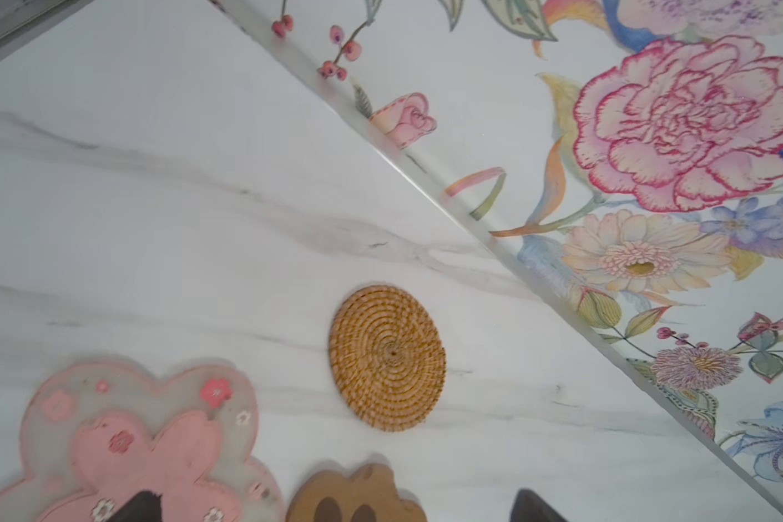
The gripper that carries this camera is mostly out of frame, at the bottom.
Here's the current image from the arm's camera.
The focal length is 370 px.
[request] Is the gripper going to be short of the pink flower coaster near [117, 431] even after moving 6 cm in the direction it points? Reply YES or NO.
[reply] YES
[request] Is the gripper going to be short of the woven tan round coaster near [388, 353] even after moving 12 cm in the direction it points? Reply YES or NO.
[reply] YES
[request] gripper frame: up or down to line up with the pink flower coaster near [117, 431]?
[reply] In the gripper's own frame, the vertical direction toward the pink flower coaster near [117, 431] is down.
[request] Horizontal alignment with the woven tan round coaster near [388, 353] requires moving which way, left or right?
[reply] Right, that's it.
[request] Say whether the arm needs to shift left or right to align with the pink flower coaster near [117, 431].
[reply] Should be left.
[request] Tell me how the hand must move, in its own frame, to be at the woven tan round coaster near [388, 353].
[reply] You'd move 4.4 cm right, 7.8 cm down and 18.5 cm forward.
